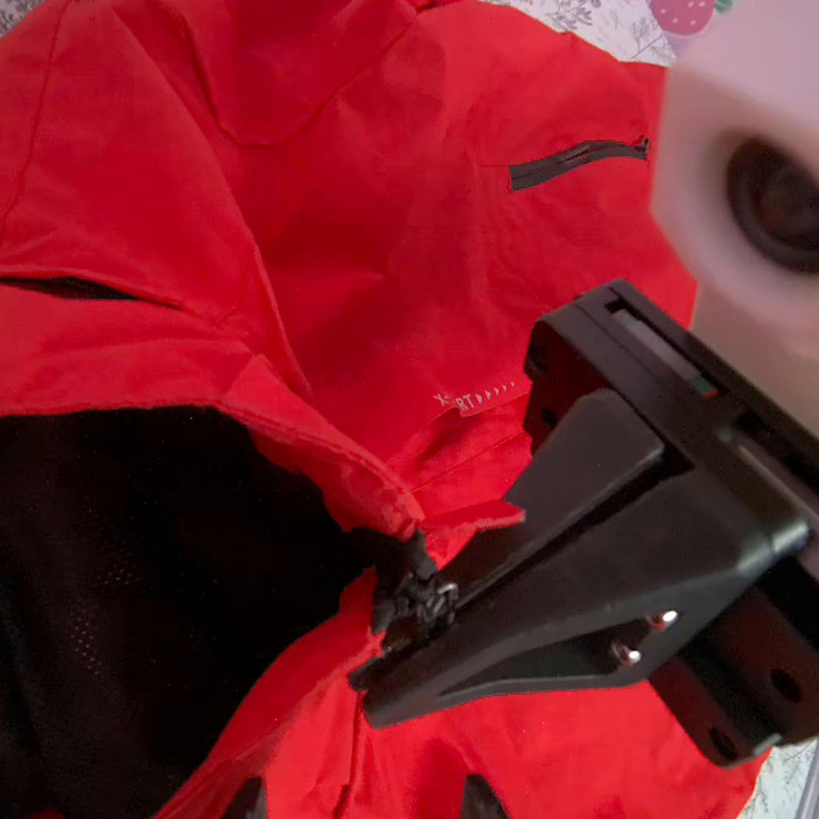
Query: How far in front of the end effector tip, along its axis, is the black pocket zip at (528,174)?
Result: Something like 28.8 cm.
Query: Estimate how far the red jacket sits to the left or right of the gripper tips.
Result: For the red jacket: 6.4 cm to the left.
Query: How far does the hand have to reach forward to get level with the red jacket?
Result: Close to 24.3 cm.
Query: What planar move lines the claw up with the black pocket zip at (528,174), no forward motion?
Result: 8.4 cm to the right and 8.5 cm up, roughly.
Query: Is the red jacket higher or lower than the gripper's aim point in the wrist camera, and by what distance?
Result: Move 10.0 cm up.
